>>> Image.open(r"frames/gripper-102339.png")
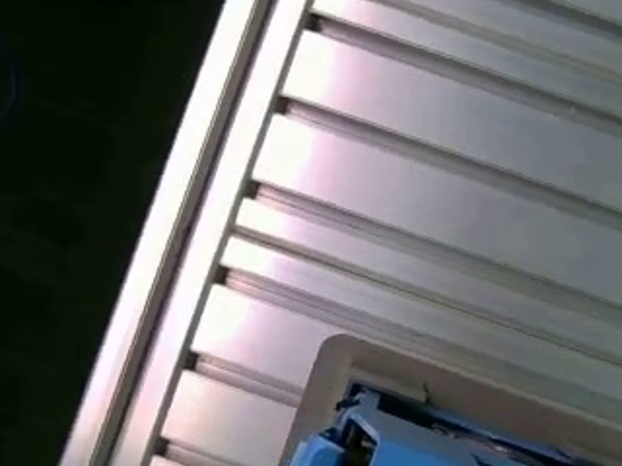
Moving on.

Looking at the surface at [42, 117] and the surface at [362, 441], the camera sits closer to the surface at [362, 441].
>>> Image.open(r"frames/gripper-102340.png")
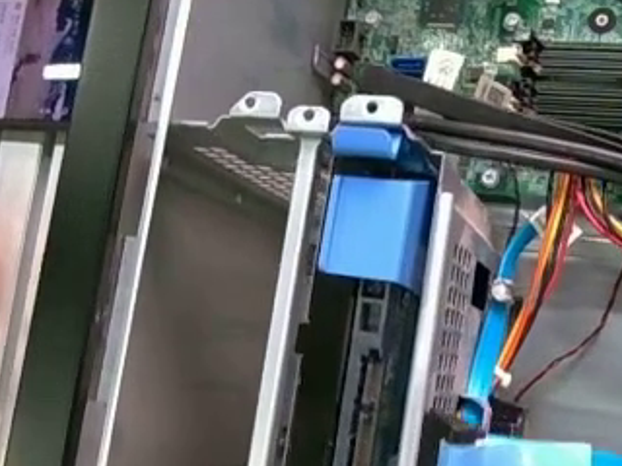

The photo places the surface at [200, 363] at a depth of 0.29 m.
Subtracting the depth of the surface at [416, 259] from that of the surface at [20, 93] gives 0.25 m.
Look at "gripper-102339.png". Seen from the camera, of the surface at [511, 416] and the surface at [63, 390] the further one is the surface at [63, 390].
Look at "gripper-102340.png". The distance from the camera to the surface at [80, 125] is 0.22 m.
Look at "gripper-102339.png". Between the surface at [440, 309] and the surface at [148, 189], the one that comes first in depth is the surface at [440, 309].
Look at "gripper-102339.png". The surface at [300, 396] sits 0.33 m from the camera.
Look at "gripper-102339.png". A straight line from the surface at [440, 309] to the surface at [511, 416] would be 0.06 m long.
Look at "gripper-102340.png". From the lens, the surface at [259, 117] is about 0.22 m away.
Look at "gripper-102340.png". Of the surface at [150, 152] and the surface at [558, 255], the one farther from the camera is the surface at [558, 255].
